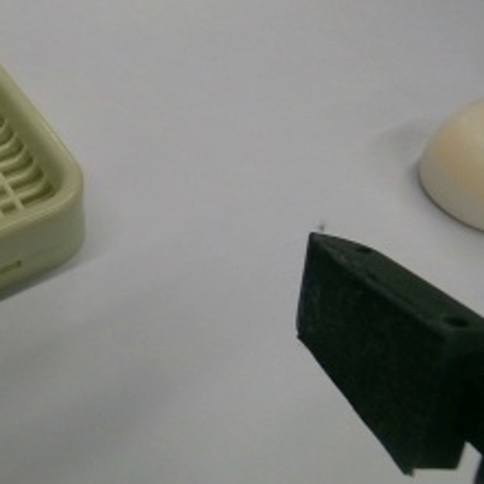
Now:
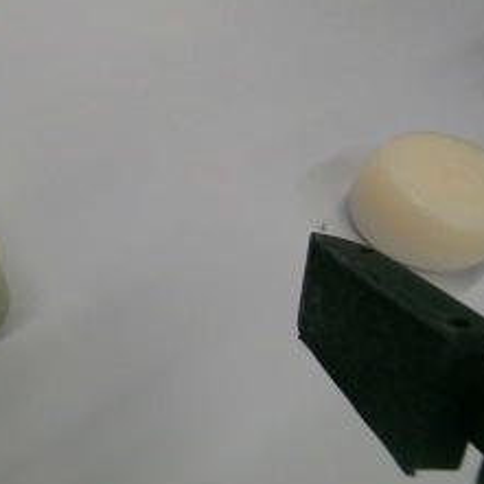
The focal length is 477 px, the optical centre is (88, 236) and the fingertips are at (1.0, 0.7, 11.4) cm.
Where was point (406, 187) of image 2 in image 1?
out of view
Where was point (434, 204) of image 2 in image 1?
out of view
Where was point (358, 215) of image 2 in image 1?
[431, 180]
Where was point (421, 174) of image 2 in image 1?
out of view
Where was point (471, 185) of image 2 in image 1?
out of view
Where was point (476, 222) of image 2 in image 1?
out of view
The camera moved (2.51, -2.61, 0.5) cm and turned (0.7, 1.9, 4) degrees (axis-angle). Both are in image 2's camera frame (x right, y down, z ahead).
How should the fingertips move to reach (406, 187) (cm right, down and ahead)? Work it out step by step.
Match in image 1: out of view, so can't triangulate
Depth by eye ≈ 20.6 cm
Right of the camera ≈ 13.9 cm
Down from the camera ≈ -2.1 cm
From the fingertips = (right, down, depth) - fingertips = (13.9, -2.1, 20.6) - (1.0, 0.7, 11.4) = (12.9, -2.8, 9.2) cm
Is that point where the fingertips would close? no
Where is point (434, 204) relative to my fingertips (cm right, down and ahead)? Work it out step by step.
Match in image 1: out of view, so can't triangulate
Depth by eye ≈ 20.1 cm
Right of the camera ≈ 14.8 cm
Down from the camera ≈ -1.4 cm
From the fingertips = (right, down, depth) - fingertips = (14.8, -1.4, 20.1) - (1.0, 0.7, 11.4) = (13.8, -2.1, 8.7) cm
Is that point where the fingertips would close? no
